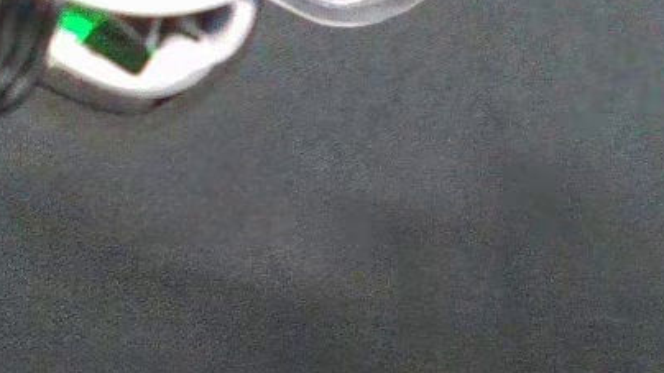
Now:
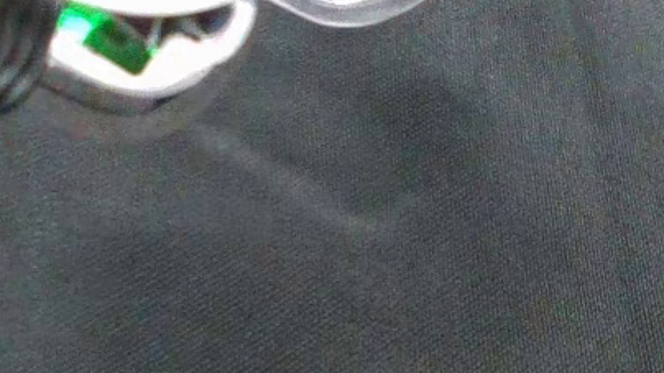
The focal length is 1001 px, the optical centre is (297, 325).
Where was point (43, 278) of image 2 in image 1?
[47, 251]
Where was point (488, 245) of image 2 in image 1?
[396, 228]
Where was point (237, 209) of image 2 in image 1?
[197, 198]
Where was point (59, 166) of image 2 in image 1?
[59, 163]
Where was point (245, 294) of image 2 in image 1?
[202, 265]
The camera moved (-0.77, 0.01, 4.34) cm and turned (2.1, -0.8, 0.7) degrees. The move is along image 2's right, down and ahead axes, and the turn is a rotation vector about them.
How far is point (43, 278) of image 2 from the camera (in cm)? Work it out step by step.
Same point in image 1: (47, 251)
Lens distortion: small
Corrected for the turn = (47, 251) rotated by (-2.1, 0.8, -0.7) degrees = (62, 291)
Shift in x = 62 - 43 = 19 px
Pixels from centre = 62 - 297 = -235 px
Depth = (focal length × move right - pixels from centre × move ahead) / shift = (1001 × (-0.77) - (-235) × 4.34) / 19 = (-770.77 - (-1019.9)) / 19 = 249.13 / 19 = 13.1 cm
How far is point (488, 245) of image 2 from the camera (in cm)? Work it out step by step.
Same point in image 1: (396, 228)
Lens distortion: small
Corrected for the turn = (396, 228) rotated by (-2.1, 0.8, -0.7) degrees = (409, 264)
Shift in x = 409 - 488 = -79 px
Pixels from centre = 409 - 297 = 112 px
Depth = (focal length × move right - pixels from centre × move ahead) / shift = (1001 × (-0.77) - 112 × 4.34) / (-79) = (-770.77 - 486.08) / (-79) = -1256.85 / (-79) = 15.9 cm
